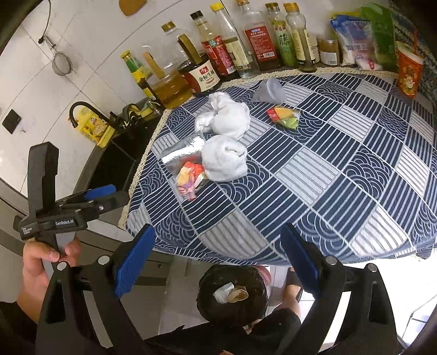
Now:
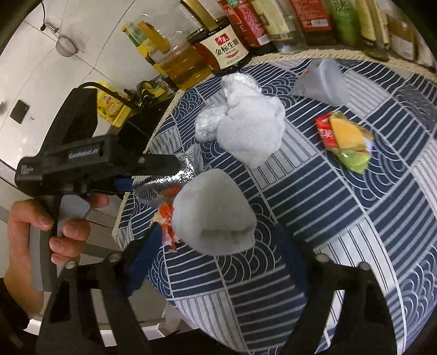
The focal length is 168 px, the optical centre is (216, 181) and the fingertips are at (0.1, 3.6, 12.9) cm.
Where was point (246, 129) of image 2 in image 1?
[231, 119]
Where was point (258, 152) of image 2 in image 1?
[239, 129]
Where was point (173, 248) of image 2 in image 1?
[192, 199]
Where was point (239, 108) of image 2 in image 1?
[226, 108]
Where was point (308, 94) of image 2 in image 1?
[261, 100]
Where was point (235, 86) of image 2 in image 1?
[221, 98]
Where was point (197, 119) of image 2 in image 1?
[197, 119]
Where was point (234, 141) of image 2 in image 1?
[224, 126]
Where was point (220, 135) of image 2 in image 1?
[215, 124]
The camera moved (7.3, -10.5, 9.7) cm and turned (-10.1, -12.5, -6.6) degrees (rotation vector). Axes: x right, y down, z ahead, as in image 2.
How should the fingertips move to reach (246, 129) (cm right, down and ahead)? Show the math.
In image 1: (231, 119)
Lens distortion: too large to triangulate
Depth by eye ≈ 15.7 cm
Right of the camera ≈ 2.9 cm
Down from the camera ≈ -5.0 cm
Offset = (right, down, depth) − fingertips = (2.9, -5.0, 15.7) − (0.1, 3.6, 12.9) = (2.8, -8.6, 2.8) cm
Between the fingers? no
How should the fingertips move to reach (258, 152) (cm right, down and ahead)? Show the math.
In image 1: (239, 129)
Lens distortion: small
Without the rotation = (239, 129) rotated by (10.1, 12.5, 6.6) degrees = (290, 95)
Disparity in y = 95 − 152 = -57 px
Pixels from centre = 95 − 181 = -86 px
Depth = (focal length × move down − pixels from centre × move ahead) ÷ disparity = (168 × (-10.5) − (-86) × 9.7) ÷ (-57) = (-1764 − (-834.2)) ÷ (-57) = -929.8 ÷ (-57) = 16.3 cm
Right of the camera ≈ 4.2 cm
Down from the camera ≈ -2.9 cm
Offset = (right, down, depth) − fingertips = (4.2, -2.9, 16.3) − (0.1, 3.6, 12.9) = (4.1, -6.5, 3.4) cm
Between the fingers? no
